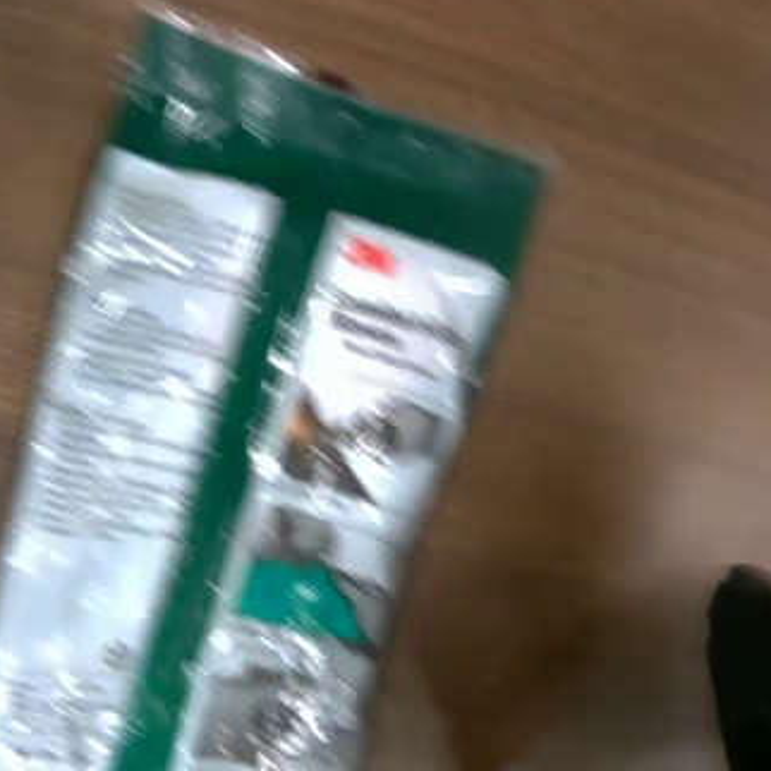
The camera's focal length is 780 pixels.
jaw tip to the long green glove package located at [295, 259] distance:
6.2in
